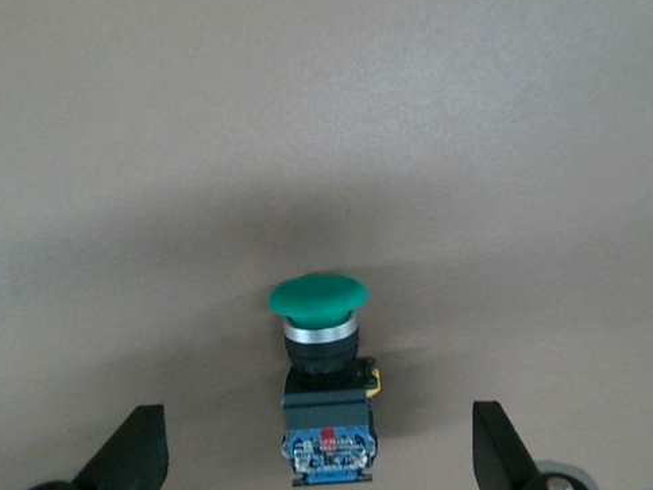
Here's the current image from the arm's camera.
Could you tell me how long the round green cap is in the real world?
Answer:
38 mm.
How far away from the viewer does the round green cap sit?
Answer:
204 mm.
